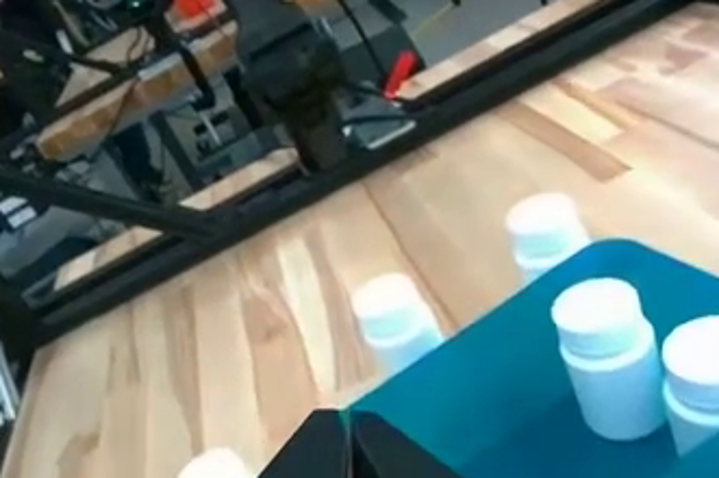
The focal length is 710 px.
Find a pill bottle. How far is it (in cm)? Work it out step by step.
Position in the image: (548, 233)
Endpoints: (512, 247), (577, 217)
Size in the image = √((577 - 512)² + (247 - 217)²) = 72 px
Physical size ≈ 3.7 cm
Distance = focal length · physical size / size in the image = 710 · 3.7 / 72 = 36.5 cm
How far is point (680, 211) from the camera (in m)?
0.44
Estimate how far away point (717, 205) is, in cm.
43.0
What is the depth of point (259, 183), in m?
0.74
